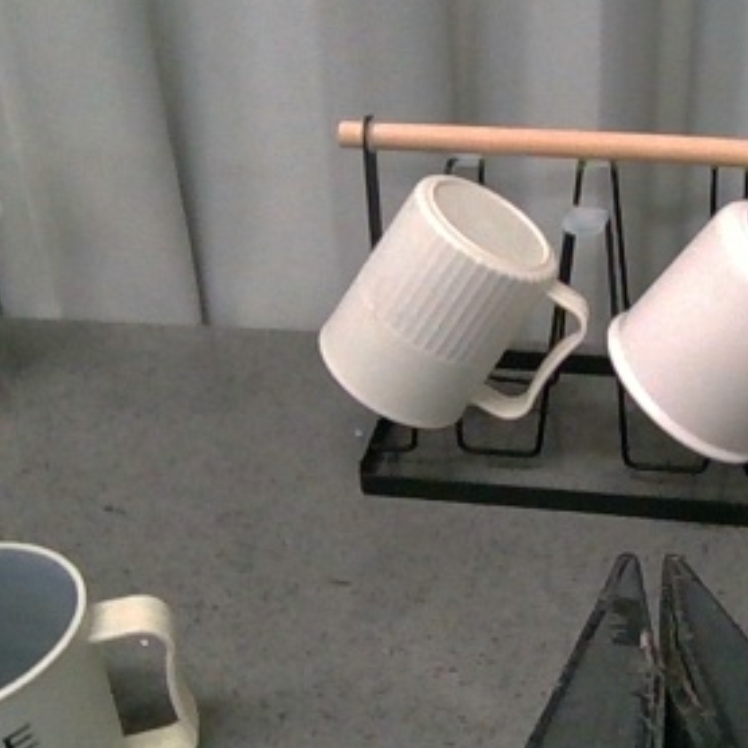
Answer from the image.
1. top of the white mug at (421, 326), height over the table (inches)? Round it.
6 inches.
